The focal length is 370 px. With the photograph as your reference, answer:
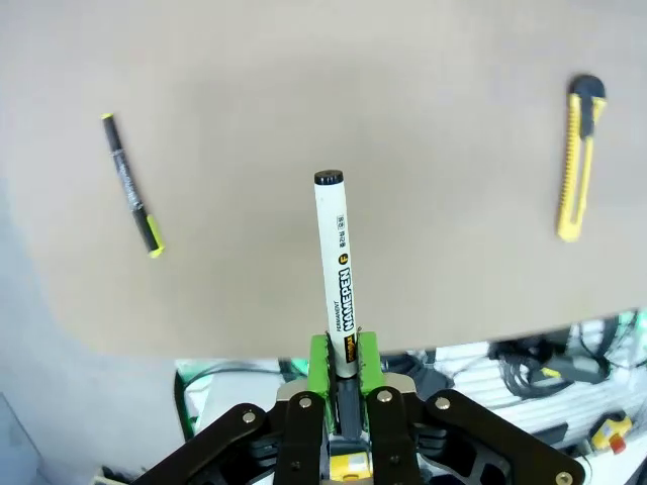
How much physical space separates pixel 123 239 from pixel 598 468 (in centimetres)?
105.3

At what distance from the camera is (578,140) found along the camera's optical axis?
0.768 feet

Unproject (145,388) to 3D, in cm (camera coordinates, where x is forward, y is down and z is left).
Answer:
(167.8, 75.6, 94.0)

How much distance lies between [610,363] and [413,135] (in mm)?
588

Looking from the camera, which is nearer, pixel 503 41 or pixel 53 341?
pixel 503 41

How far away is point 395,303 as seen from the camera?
12.60 inches

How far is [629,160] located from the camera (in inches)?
9.52

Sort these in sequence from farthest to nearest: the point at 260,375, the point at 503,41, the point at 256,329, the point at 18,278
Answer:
the point at 18,278, the point at 260,375, the point at 256,329, the point at 503,41

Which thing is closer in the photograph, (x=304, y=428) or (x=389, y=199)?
(x=304, y=428)

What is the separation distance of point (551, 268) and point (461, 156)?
0.474 ft

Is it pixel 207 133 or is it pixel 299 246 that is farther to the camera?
pixel 299 246

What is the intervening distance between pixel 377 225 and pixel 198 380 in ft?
1.41

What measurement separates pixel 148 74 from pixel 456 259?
11.68 inches

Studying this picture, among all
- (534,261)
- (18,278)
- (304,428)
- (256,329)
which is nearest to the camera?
(304,428)

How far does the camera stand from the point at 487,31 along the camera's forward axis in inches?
8.45

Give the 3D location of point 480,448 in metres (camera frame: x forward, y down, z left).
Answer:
(0.081, 0.054, -0.042)

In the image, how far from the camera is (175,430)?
5.906ft

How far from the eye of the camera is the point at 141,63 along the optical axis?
24.0 centimetres

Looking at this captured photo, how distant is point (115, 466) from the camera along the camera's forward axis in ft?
7.13

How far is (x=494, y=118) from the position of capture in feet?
0.80

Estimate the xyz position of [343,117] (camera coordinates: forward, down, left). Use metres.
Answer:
(0.254, -0.093, -0.015)

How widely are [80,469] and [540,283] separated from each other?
12.376ft

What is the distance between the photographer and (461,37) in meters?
0.22
